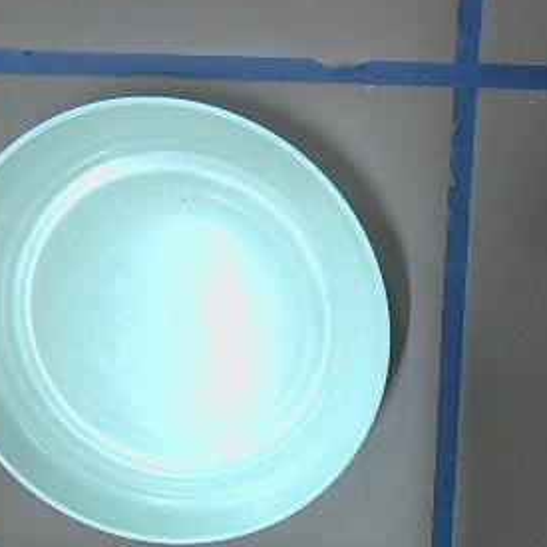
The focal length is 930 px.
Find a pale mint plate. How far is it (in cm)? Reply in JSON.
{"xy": [168, 319], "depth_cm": 41.7}
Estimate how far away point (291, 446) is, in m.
0.42
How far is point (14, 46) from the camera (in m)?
0.40
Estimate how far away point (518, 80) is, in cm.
38.9
